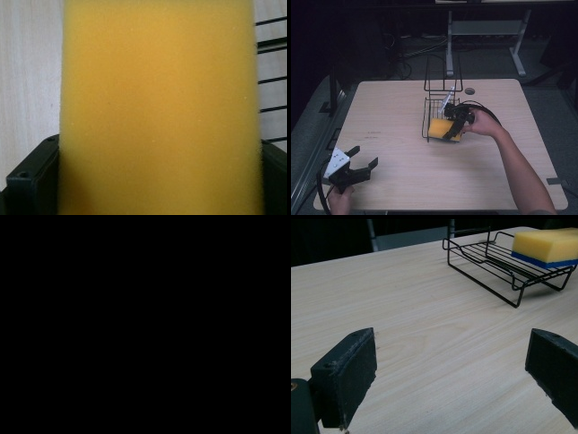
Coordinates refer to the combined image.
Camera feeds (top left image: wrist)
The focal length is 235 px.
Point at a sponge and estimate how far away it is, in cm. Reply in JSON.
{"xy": [160, 130], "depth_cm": 7.3}
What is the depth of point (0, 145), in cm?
18.8
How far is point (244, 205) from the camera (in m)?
0.08
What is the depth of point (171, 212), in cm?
7.2
